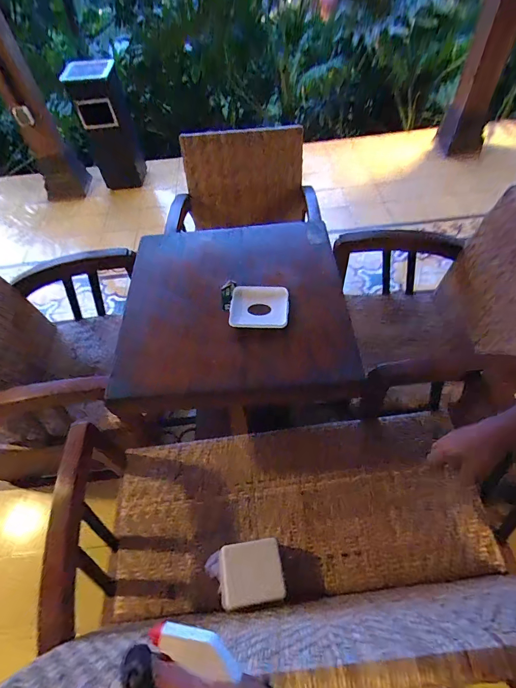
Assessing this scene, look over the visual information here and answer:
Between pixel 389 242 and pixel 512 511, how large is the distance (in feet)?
2.546

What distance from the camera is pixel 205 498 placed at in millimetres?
897

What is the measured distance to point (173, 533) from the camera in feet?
2.839

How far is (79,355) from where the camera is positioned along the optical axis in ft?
3.928

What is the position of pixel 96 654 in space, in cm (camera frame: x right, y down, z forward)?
(-23.6, 45.3, 52.8)

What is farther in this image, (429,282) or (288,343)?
(429,282)

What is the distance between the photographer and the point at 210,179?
138.8 centimetres

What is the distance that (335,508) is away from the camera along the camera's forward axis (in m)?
0.875

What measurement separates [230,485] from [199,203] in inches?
44.57

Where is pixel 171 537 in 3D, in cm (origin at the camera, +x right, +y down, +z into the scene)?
(-20.5, 46.1, 86.0)

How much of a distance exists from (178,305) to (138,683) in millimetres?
604

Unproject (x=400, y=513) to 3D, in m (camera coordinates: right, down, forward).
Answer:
(0.339, 0.405, 0.863)

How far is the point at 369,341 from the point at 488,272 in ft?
1.259

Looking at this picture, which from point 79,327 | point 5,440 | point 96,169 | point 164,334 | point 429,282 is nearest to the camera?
point 164,334

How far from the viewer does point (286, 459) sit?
929mm

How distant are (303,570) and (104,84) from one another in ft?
7.452

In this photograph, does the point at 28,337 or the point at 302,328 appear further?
the point at 28,337

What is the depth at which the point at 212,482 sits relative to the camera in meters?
0.914

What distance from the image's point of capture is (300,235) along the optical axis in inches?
39.86

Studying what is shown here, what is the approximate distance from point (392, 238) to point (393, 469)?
0.673m

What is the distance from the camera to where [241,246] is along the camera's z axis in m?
1.046

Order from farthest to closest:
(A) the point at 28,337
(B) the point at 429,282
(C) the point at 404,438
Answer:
1. (B) the point at 429,282
2. (A) the point at 28,337
3. (C) the point at 404,438

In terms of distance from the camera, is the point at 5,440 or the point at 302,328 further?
the point at 5,440
